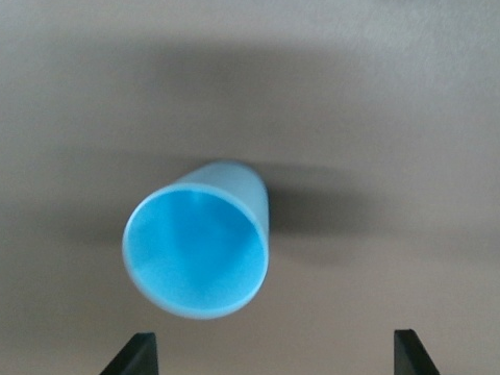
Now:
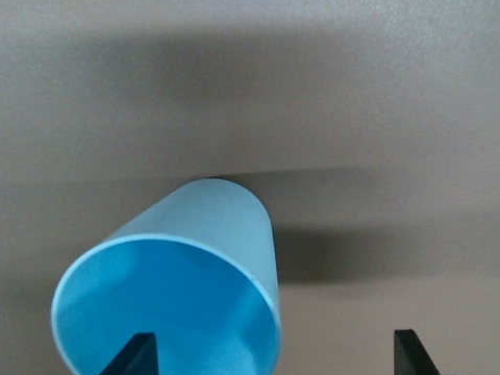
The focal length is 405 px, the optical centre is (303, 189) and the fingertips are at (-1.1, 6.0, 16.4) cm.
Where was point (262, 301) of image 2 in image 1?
[258, 243]
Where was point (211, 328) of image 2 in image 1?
[220, 260]
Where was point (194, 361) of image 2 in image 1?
[207, 278]
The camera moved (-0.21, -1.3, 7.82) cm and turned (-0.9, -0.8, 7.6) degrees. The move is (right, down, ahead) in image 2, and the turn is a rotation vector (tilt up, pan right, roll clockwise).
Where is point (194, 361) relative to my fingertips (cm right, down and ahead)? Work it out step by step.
Same point in image 1: (207, 278)
Lens distortion: small
With the camera's turn undone = (207, 278) rotated by (0.9, 0.8, -7.6) degrees = (225, 283)
Shift in y = 283 - 361 = -78 px
Pixels from centre = 283 - 189 = 94 px
Depth = (focal length * move down - pixels from centre * move ahead) / shift = (405 * (-1.3) - 94 * 7.82) / (-78) = (-526.5 - 735.08) / (-78) = -1261.58 / (-78) = 16.2 cm
Right of the camera = (x - centre x) * depth / focal length = (194 - 303) * 16.2 / 405 = -4.4 cm
Down from the camera = (y - centre y) * depth / focal length = (361 - 189) * 16.2 / 405 = 6.9 cm
Offset = (right, down, depth) - fingertips = (-4.4, 6.9, 16.2) - (-1.1, 6.0, 16.4) = (-3.3, 0.9, -0.2) cm
If I closed now, would that point be between the fingertips? maybe
